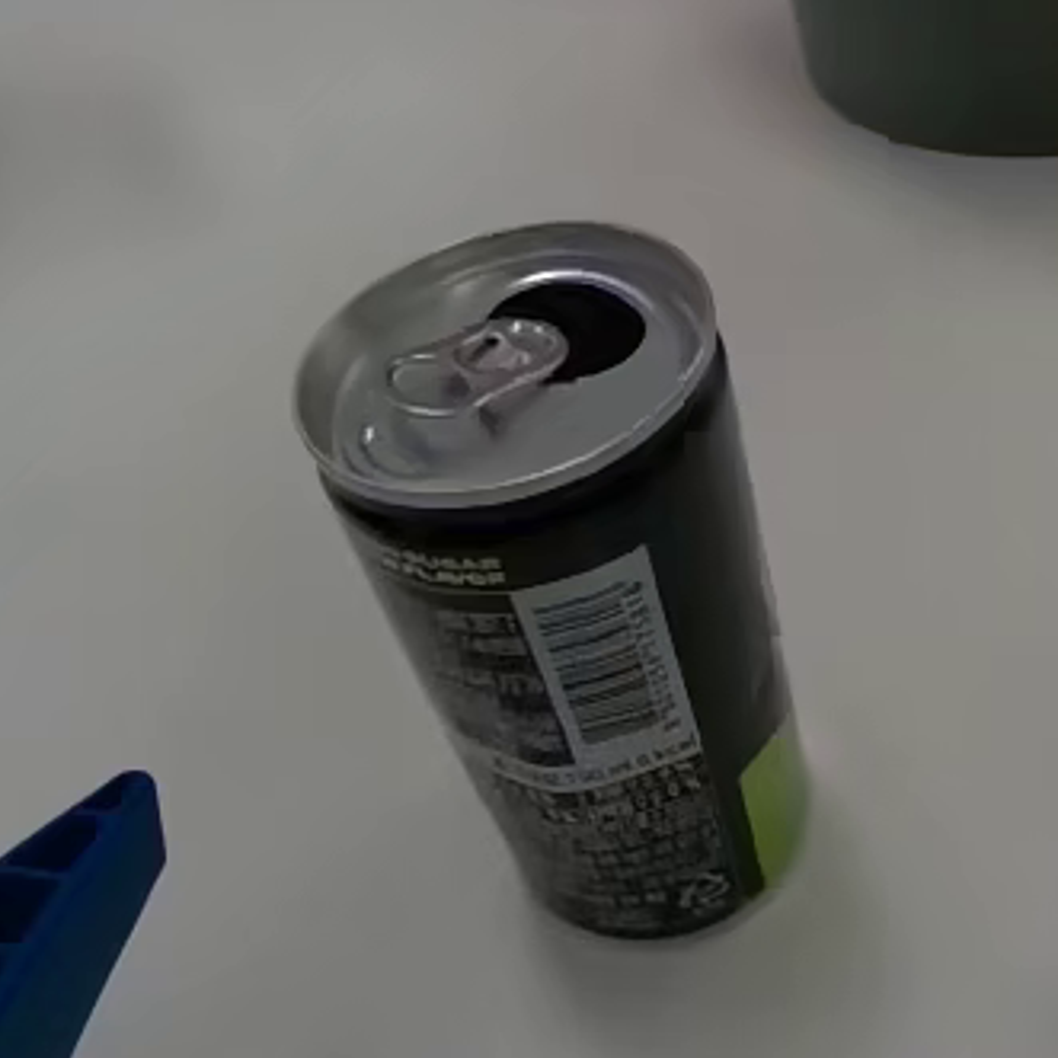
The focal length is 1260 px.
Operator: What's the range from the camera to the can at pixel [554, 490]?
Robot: I'd say 134 mm.
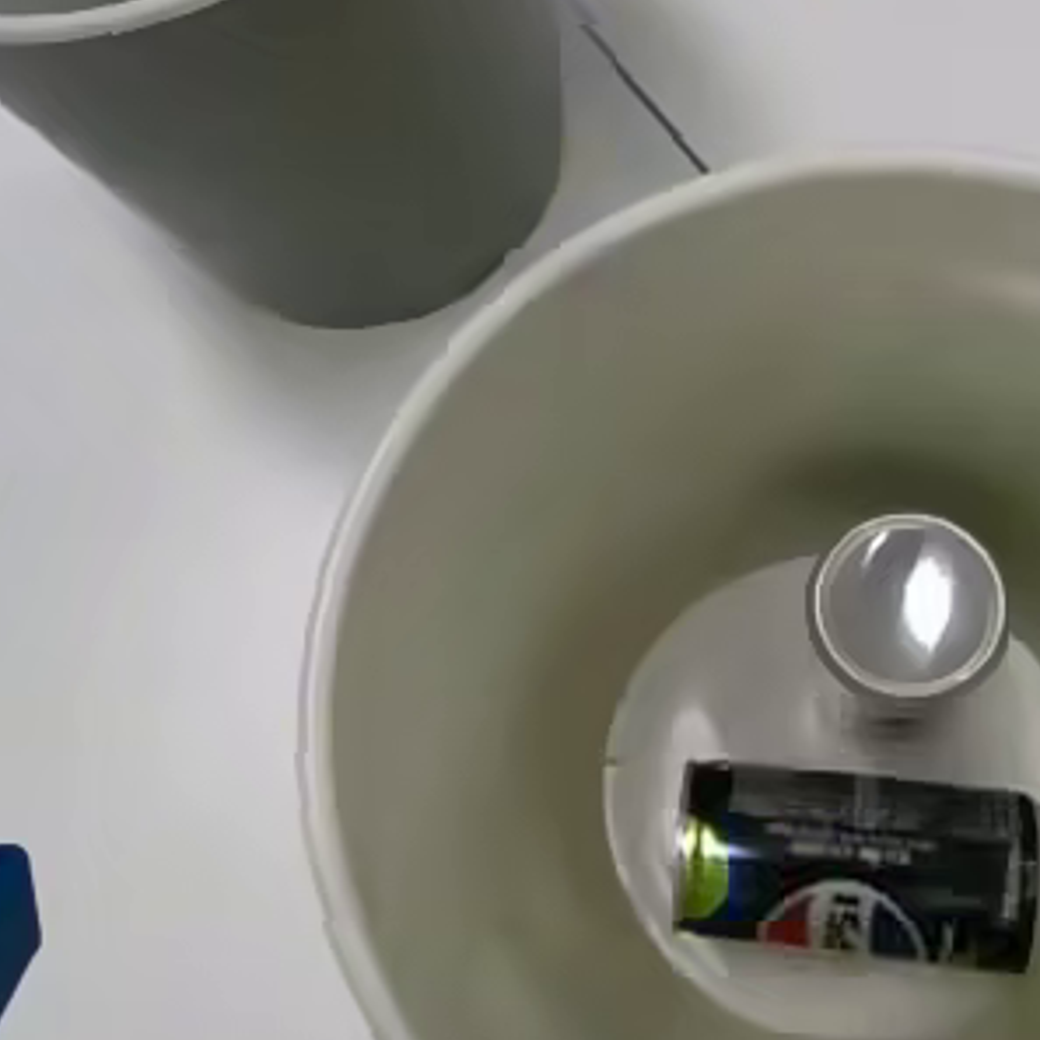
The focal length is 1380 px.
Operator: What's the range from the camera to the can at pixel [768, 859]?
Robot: I'd say 389 mm.
